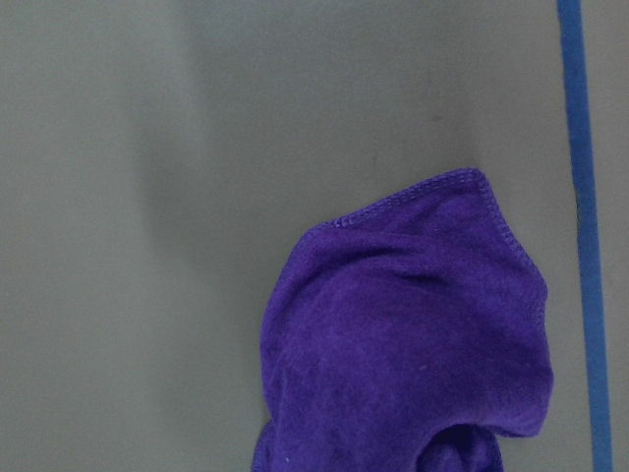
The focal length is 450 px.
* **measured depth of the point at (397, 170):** 8.6 inches.
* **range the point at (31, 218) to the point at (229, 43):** 5.3 inches.
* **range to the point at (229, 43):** 8.3 inches.
